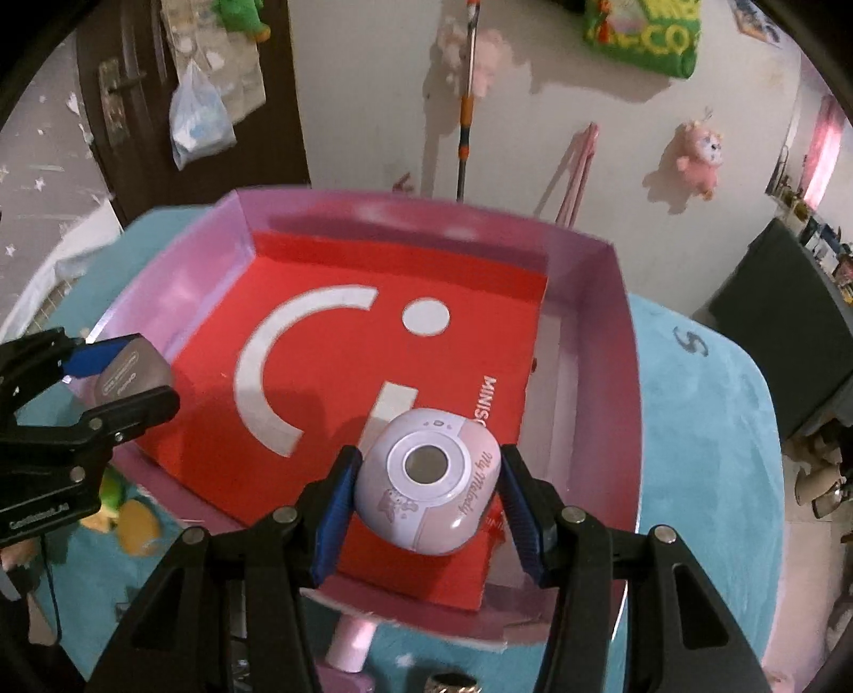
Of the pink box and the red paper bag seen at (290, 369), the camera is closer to the pink box.
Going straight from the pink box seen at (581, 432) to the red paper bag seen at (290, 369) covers 7 inches.
